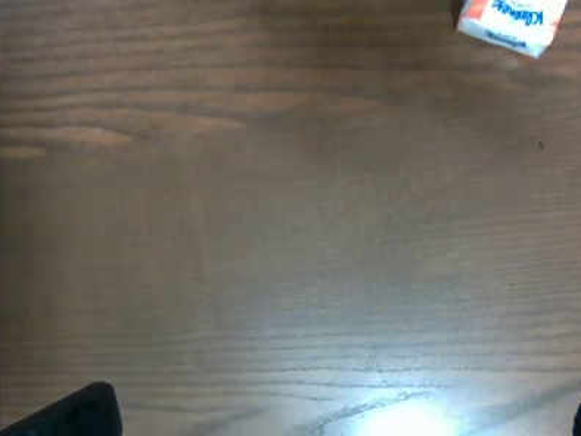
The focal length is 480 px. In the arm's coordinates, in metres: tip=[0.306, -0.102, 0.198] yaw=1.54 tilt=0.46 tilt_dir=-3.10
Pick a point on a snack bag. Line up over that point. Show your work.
Snack bag: pixel (512, 12)
Going straight down, the gripper lands at: (355, 296)
Error right in the picture ≈ 0.087 m
Error up in the picture ≈ 0.164 m
Picture right, in the arm's axes = (cos(yaw), sin(yaw)) = (cos(1.54), sin(1.54)) = (0.031, 1.000)
Picture up, in the arm's axes = (-sin(yaw), cos(yaw)) = (-1.000, 0.031)
Move = error right × picture right + error up × picture up = 0.087 × (0.031, 1.000) + 0.164 × (-1.000, 0.031) = (-0.161, 0.092) m
New position = tip + move = (0.306, -0.102) + (-0.161, 0.092) = (0.145, -0.010) m
Distance to move = √((-0.161)² + 0.092²) = 0.185 m
Lined up already (within 0.02 m)? 0.185 ≥ 0.02, so no
